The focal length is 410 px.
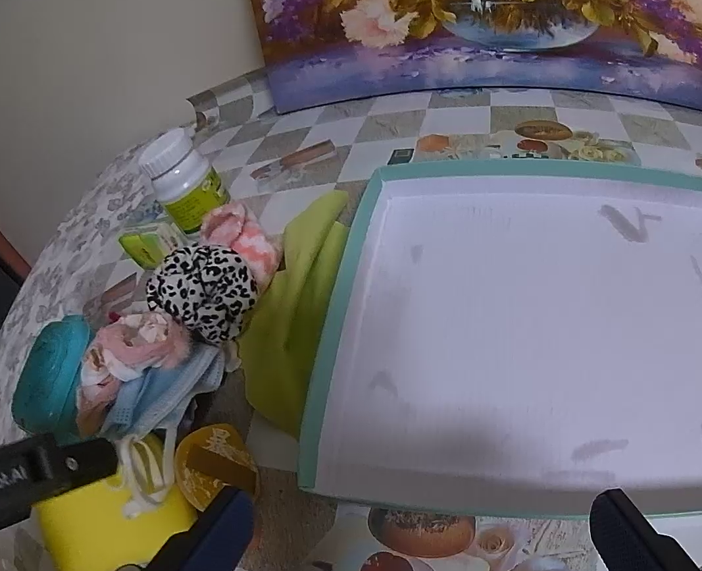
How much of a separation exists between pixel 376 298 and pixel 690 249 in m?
0.22

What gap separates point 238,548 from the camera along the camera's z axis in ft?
0.28

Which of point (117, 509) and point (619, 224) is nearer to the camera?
point (117, 509)

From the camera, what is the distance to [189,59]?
57.1 centimetres

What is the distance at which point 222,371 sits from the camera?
0.810 feet

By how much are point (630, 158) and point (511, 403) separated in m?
0.25

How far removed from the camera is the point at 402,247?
273 millimetres

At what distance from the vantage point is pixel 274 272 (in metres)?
0.29

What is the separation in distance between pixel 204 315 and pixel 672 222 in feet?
1.04

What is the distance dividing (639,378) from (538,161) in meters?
0.16

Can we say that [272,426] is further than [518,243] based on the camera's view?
No

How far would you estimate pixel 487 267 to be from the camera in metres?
0.24

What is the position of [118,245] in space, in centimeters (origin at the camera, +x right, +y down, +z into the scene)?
(-29.2, -6.3, 44.8)

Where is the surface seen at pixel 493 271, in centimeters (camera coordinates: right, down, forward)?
(8.7, -1.1, 23.8)

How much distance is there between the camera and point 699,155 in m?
0.26

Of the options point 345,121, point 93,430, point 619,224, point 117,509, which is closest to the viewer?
point 117,509

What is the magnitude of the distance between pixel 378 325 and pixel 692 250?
0.727ft

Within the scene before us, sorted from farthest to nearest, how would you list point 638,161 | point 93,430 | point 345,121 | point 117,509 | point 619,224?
point 345,121, point 638,161, point 619,224, point 93,430, point 117,509

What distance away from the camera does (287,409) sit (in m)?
0.21

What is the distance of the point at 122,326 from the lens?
200 millimetres

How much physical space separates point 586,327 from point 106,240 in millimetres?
547

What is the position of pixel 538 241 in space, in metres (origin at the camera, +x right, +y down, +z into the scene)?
(0.120, -0.033, 0.243)

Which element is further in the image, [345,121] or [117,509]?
[345,121]
